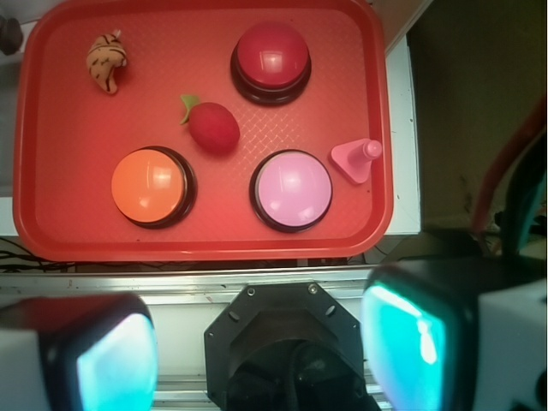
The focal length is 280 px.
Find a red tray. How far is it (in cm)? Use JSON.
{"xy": [68, 230], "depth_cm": 29.9}
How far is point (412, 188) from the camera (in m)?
0.317
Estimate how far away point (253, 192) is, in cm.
28.9
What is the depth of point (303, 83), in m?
0.297
